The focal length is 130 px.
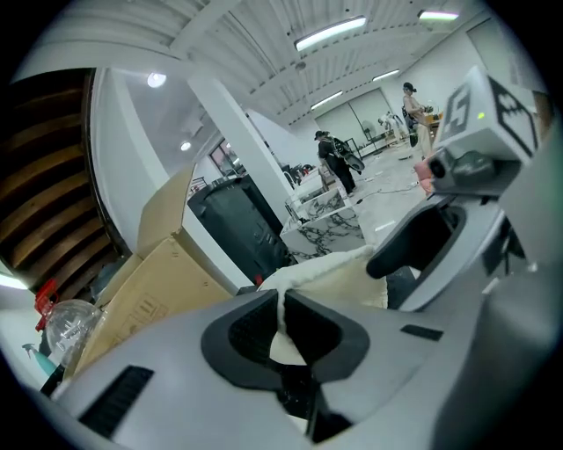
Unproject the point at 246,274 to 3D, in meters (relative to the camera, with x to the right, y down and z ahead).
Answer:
(-0.243, 0.363, 0.920)

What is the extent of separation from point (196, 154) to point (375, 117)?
820.7cm

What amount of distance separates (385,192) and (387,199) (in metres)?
0.239

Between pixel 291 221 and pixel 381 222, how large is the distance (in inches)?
51.22

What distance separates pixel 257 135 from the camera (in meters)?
1.142

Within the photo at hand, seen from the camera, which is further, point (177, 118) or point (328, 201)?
point (177, 118)

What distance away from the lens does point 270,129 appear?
490.5cm

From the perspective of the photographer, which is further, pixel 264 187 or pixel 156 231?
pixel 264 187

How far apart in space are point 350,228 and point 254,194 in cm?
105.8

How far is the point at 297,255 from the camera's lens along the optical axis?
2.848ft

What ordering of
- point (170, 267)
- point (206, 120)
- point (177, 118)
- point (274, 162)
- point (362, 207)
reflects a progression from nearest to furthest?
point (170, 267)
point (274, 162)
point (362, 207)
point (177, 118)
point (206, 120)

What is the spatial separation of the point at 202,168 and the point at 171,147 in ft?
6.133

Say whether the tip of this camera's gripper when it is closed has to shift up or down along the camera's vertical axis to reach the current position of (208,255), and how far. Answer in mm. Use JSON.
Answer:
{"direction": "down", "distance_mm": 99}

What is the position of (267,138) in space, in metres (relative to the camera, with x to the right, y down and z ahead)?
(-0.530, -3.778, 5.164)

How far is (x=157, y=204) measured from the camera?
0.438 m

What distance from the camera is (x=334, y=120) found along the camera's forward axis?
4193 mm

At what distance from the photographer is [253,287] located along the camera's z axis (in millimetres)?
434

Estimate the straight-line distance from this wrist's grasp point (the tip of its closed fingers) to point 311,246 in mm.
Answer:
719

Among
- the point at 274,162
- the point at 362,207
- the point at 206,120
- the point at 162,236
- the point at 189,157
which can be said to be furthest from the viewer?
the point at 189,157

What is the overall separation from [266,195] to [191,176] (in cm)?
94.8

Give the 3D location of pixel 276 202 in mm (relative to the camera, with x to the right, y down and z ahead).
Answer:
(-34, -223, 1300)

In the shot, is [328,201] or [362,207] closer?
[328,201]

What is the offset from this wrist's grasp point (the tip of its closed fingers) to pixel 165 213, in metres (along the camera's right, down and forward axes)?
(-0.393, -0.094, 0.256)

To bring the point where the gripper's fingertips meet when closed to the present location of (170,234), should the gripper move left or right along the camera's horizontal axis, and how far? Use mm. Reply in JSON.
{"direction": "left", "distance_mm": 319}

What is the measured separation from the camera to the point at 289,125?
15.219 feet

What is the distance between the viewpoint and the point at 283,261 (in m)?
1.125

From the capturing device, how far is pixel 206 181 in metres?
5.927
